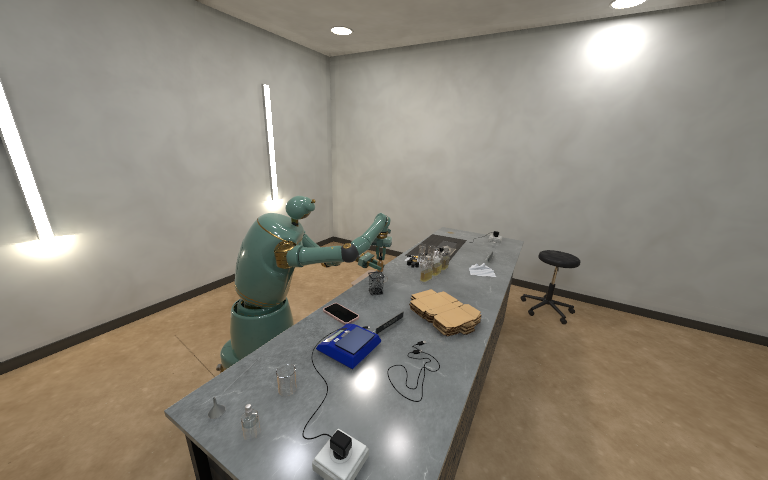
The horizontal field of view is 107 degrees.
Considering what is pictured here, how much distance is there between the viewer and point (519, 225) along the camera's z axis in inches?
120.20

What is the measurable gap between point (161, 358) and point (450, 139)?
3.222 m

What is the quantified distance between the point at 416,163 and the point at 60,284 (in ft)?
10.634

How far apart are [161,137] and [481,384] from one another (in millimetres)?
2932

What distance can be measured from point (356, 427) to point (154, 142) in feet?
8.595

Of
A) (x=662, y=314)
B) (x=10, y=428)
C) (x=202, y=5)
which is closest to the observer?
(x=10, y=428)

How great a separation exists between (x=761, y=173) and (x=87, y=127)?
480.7cm

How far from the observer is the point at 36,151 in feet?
5.731

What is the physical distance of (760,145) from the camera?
6.872ft

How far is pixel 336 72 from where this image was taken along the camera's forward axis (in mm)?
3679

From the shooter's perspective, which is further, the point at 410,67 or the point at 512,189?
the point at 410,67

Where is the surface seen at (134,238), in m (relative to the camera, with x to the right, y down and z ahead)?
(-1.967, -0.012, 2.253)

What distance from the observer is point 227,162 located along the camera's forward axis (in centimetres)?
278.0

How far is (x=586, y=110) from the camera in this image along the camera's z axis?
2535 mm

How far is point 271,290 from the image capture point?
4.918 feet

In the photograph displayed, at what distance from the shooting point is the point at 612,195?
8.519 ft

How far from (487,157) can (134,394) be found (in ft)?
11.198

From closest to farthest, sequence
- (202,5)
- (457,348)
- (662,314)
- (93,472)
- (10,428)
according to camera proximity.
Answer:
(457,348) < (93,472) < (10,428) < (202,5) < (662,314)

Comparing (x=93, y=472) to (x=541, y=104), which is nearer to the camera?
(x=93, y=472)

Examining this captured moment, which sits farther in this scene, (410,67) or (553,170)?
(410,67)

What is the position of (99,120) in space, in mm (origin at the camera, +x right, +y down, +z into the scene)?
(-1950, -819, 1959)

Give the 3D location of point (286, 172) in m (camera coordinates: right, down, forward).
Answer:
(-1.167, -0.808, 3.421)

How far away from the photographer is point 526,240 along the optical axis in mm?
3056
